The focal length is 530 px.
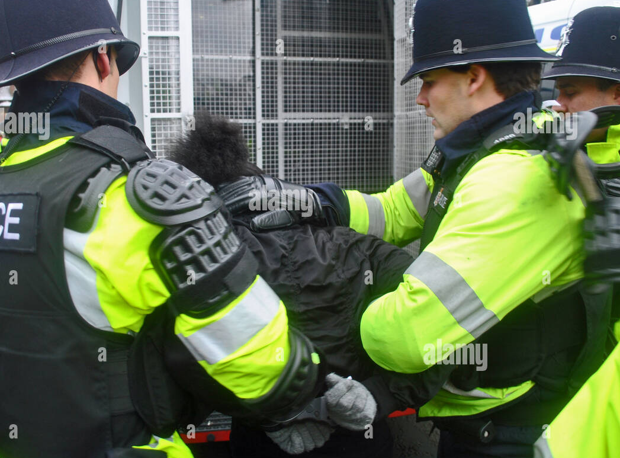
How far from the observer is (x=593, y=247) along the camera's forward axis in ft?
4.78

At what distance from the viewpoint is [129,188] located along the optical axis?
1305 mm

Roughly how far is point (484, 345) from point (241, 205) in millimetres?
999

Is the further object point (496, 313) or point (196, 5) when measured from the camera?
point (196, 5)

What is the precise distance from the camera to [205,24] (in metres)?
4.57

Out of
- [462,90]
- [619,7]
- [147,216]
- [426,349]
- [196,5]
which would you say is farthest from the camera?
[196,5]

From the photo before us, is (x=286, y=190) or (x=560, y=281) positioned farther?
(x=286, y=190)

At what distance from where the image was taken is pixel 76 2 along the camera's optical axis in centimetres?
158

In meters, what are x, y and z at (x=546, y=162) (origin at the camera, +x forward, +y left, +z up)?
(1.60, -0.69, 0.19)

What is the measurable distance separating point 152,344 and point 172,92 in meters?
2.38

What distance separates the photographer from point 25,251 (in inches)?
52.0

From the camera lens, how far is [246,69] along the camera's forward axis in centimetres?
471

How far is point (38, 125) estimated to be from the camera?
1.49 metres

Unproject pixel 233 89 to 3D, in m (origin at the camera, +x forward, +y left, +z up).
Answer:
(4.68, 0.68, 1.23)

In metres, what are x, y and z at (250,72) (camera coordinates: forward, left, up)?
(4.73, 0.53, 1.39)

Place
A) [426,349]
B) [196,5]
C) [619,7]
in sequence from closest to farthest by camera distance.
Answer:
[426,349]
[619,7]
[196,5]

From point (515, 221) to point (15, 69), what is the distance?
150 cm

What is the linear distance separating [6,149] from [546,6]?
17.3ft

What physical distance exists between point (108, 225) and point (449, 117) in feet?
3.97

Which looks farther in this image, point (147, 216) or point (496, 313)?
point (496, 313)

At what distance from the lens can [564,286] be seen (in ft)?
5.54

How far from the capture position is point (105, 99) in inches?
61.4

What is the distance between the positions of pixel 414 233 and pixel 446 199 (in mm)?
631
